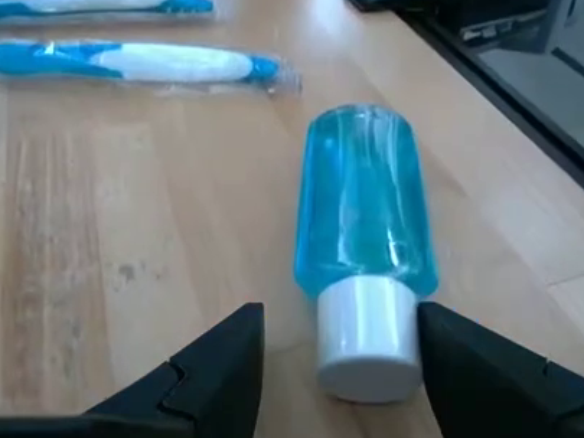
The estimated distance from the blue bottle at pixel (364, 219) to the spot at pixel (365, 54) is 13 cm.
The distance from the camera to the blue bottle at pixel (364, 219) exceeds that to the spot at pixel (439, 412) by 2 cm.
Of the spot at pixel (156, 336) and the spot at pixel (434, 100), the shallower in depth is the spot at pixel (156, 336).
Of the spot at pixel (441, 59) and the spot at pixel (430, 418), the more remote from the camera is the spot at pixel (441, 59).
The picture puts the spot at pixel (365, 54) at a depth of 22 cm.
The depth of the spot at pixel (274, 163) is 16 cm.
